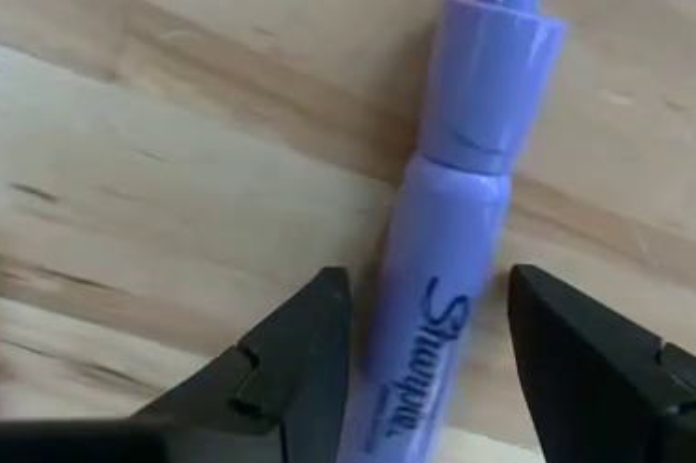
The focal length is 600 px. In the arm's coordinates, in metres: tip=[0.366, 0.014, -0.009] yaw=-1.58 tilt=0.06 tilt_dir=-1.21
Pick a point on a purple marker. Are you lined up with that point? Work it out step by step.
Purple marker: pixel (443, 261)
Going straight down, the gripper lands at: (435, 289)
Gap right in the image ≈ 0.000 m
Gap up in the image ≈ 0.010 m
Image right, in the arm's axes = (cos(yaw), sin(yaw)) = (cos(-1.58), sin(-1.58)) = (-0.009, -1.000)
Image up, in the arm's axes = (-sin(yaw), cos(yaw)) = (1.000, -0.009)
Move = gap right × image right + gap up × image up = 0.000 × (-0.009, -1.000) + 0.010 × (1.000, -0.009) = (0.010, 0.000) m
Target = tip + move = (0.366, 0.014) + (0.010, 0.000) = (0.376, 0.014) m
Length of the move = √(0.010² + 0.000²) = 0.010 m
Lined up (within 0.02 m)? 0.010 < 0.02, so yes
